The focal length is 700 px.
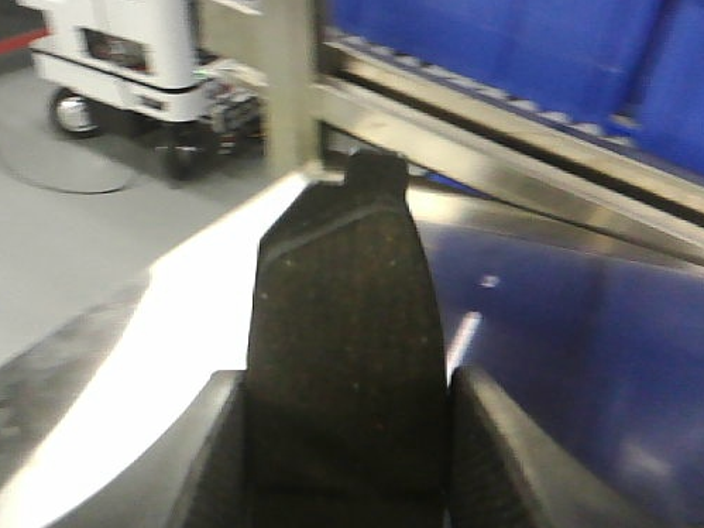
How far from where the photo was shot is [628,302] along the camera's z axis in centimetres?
53.0

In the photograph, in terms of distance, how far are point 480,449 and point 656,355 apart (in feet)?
1.423

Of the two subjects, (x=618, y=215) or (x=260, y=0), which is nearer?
(x=618, y=215)

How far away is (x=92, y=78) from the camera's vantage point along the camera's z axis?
2307mm

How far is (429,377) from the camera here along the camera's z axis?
0.117 metres

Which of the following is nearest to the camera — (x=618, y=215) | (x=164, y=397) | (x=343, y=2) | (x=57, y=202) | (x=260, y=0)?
(x=164, y=397)

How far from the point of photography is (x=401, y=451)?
119 millimetres

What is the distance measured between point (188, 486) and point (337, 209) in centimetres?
5.4

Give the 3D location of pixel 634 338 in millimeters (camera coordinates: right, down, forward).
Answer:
(200, 53, 500)

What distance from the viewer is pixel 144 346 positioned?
0.486m

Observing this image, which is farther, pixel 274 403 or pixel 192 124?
pixel 192 124

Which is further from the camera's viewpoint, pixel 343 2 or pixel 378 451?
pixel 343 2

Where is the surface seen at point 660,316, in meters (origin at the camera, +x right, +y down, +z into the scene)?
(0.227, 0.039, 0.519)

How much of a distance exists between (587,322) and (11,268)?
5.974 feet

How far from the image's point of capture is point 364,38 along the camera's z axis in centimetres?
81.7

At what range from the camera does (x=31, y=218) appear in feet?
7.077

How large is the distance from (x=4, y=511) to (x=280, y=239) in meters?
0.353

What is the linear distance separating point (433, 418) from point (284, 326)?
0.097 ft

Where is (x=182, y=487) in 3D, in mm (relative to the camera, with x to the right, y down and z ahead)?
(-20, 26, 82)

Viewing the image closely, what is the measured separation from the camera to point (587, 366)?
0.477 meters

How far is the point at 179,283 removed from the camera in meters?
0.540

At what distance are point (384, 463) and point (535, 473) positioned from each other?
39mm

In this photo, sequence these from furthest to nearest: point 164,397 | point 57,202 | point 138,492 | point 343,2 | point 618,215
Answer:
point 57,202 → point 343,2 → point 618,215 → point 164,397 → point 138,492
